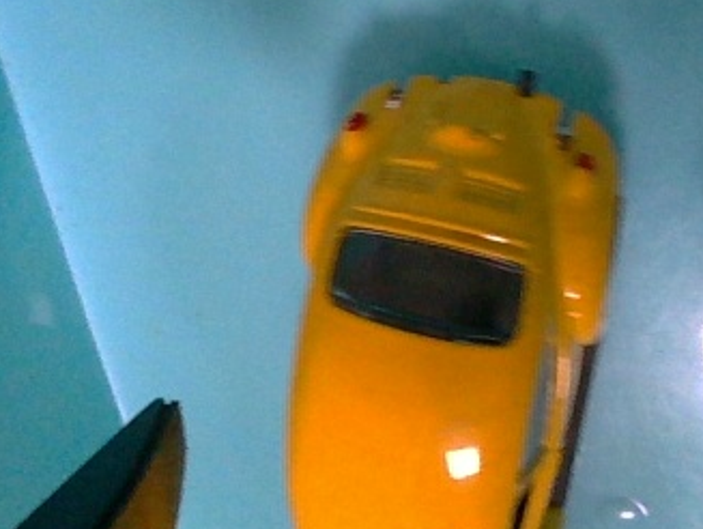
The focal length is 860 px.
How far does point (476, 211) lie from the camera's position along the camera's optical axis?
11.3cm

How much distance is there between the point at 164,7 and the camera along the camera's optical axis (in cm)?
16.0

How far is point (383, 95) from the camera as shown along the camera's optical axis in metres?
0.131

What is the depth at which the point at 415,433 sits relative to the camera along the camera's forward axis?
0.115 meters

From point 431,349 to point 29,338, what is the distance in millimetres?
109

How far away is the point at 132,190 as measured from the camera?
0.182 m

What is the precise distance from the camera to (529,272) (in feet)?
0.365

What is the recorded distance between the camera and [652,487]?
15.2cm

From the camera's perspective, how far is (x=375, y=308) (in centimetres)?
11.7

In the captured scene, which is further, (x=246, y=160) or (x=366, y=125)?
(x=246, y=160)

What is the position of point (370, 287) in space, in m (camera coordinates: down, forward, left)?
(0.003, 0.118, -0.003)

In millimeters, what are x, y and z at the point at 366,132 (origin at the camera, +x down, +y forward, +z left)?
(-20, 129, -2)

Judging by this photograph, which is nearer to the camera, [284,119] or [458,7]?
[458,7]

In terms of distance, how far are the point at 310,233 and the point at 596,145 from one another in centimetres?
4.4

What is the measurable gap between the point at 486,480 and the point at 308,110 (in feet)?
0.241

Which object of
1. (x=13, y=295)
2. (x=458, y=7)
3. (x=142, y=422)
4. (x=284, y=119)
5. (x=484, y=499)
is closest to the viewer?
(x=142, y=422)

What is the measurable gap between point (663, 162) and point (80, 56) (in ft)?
0.377
